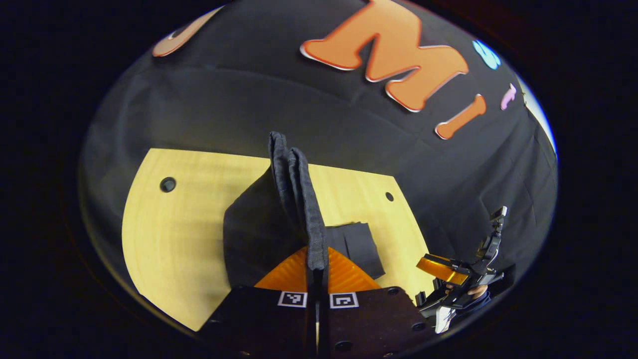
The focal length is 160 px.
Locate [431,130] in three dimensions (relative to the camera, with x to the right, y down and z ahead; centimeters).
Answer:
(38.0, -19.8, 41.2)

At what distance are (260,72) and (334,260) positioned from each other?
13.04 inches

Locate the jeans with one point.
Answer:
(294, 199)

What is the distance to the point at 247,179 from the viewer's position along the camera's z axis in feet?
1.243

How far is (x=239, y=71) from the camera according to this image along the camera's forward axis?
0.627 ft

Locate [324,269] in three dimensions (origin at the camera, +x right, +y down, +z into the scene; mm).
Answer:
(4, 69, 97)

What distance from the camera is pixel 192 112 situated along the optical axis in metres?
0.232

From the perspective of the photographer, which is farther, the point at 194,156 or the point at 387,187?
the point at 387,187

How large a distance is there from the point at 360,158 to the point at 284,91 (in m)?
0.349

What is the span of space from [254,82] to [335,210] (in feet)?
1.336

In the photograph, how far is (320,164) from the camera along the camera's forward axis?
1.726 feet

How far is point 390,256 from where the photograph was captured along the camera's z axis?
1.427 feet

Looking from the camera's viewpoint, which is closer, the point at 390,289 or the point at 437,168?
the point at 390,289

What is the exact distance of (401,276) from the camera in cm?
39.9

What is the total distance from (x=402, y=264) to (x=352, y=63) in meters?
0.664

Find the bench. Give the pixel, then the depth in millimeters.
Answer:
[199, 219], 259 millimeters

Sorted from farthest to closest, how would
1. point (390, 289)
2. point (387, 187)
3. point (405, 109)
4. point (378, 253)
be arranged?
point (387, 187) → point (378, 253) → point (405, 109) → point (390, 289)

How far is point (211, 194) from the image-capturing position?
1.009ft

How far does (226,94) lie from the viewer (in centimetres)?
22.8
